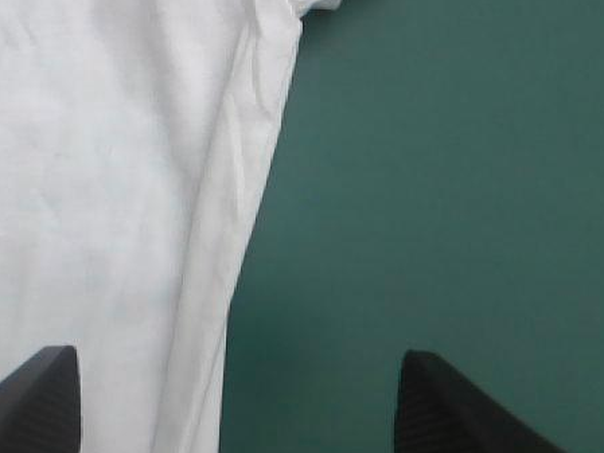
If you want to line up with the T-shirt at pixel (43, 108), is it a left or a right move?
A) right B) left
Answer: B
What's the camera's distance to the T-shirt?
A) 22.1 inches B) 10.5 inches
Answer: B
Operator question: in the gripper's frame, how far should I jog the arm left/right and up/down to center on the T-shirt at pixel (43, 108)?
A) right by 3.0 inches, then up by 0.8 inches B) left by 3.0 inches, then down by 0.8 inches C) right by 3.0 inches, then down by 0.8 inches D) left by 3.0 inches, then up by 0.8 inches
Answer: D
